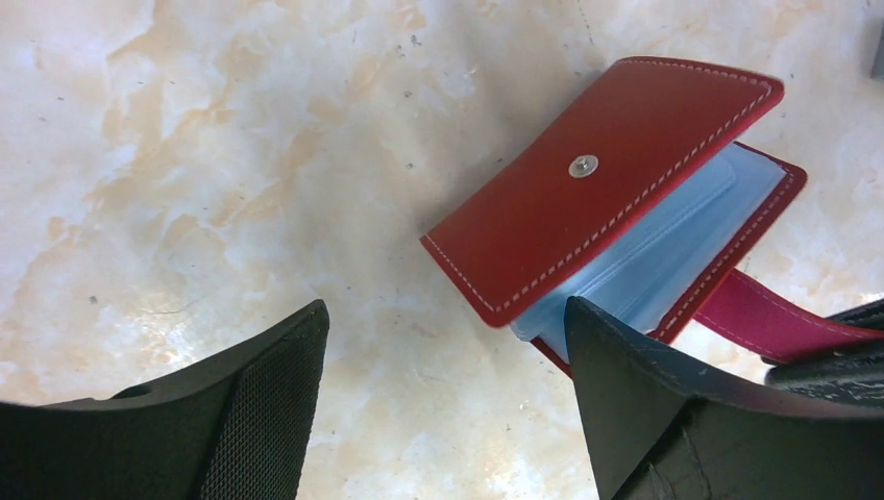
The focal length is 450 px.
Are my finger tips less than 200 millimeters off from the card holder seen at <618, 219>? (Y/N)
Y

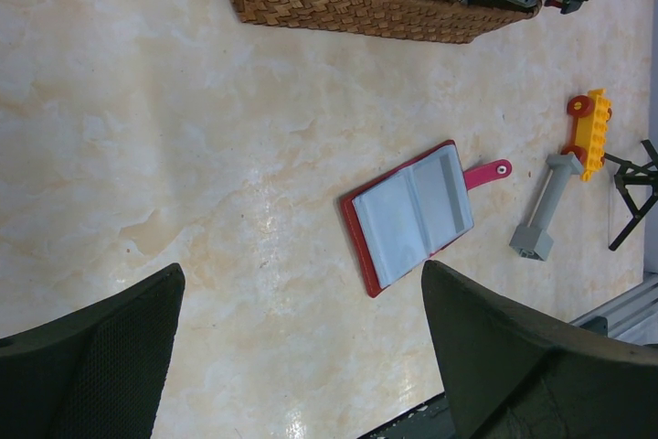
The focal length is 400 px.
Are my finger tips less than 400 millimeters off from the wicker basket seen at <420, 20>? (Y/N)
Y

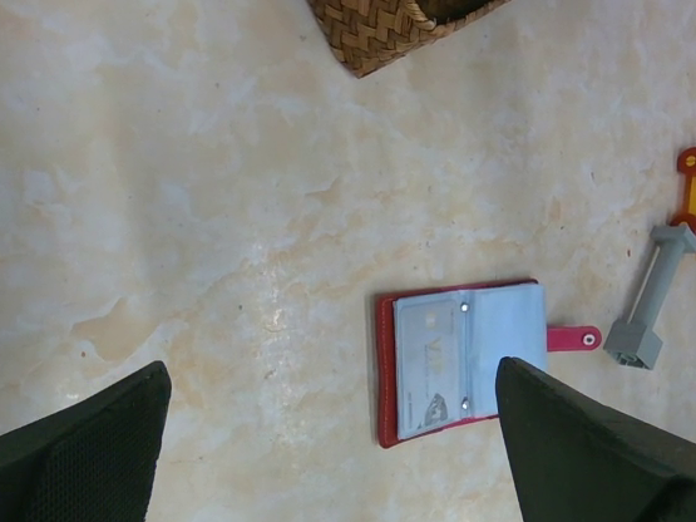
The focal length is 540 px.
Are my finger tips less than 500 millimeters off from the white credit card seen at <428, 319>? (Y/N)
Y

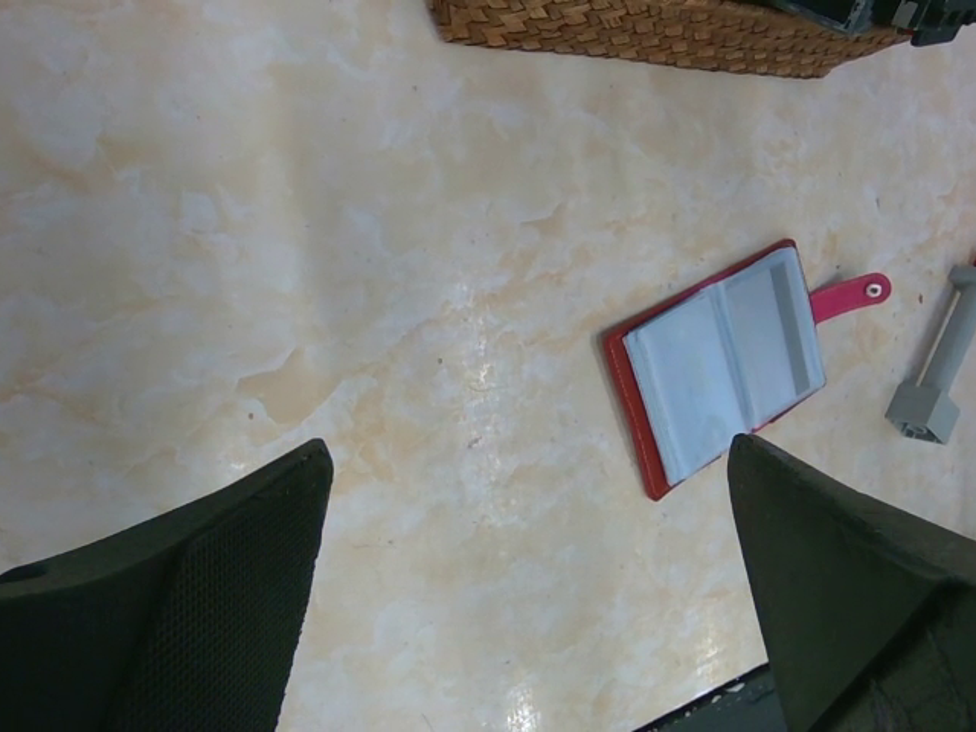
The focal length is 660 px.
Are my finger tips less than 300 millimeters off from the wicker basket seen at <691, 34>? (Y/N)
Y

